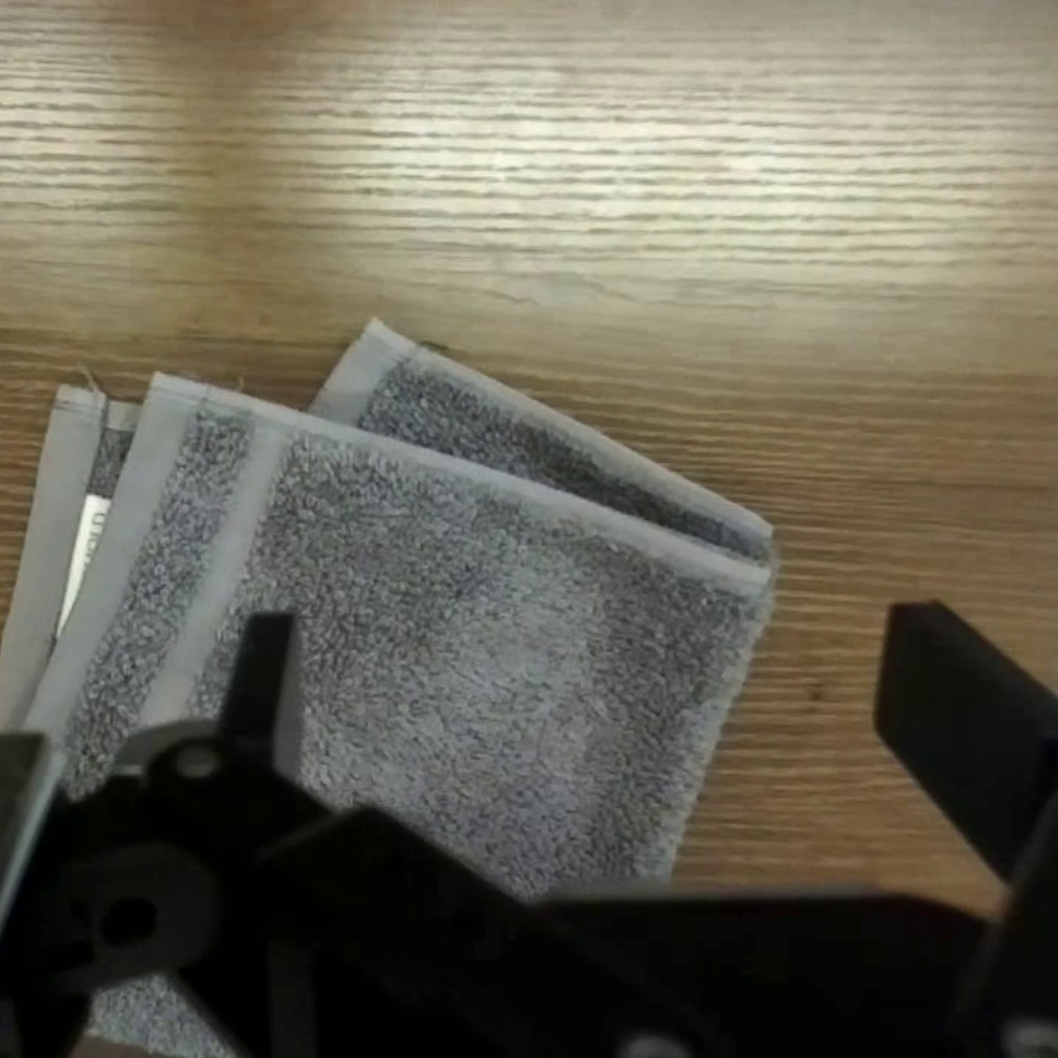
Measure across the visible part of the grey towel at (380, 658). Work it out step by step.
True size ≈ 17.5 cm
Endpoints: (90, 575), (710, 753)
Apparent size = √((710 − 90)² + (753 − 575)²) = 645 px
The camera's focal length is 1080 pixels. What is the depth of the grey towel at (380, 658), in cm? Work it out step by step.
Depth = focal length × true size ÷ apparent size = 1080 × 17.5 ÷ 645 = 29.3 cm
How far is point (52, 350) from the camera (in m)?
0.29
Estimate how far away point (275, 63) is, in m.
0.29
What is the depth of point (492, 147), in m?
0.29
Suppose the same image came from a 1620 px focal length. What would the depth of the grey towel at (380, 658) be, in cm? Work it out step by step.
Depth = focal length × true size ÷ apparent size = 1620 × 17.5 ÷ 645 = 44.0 cm
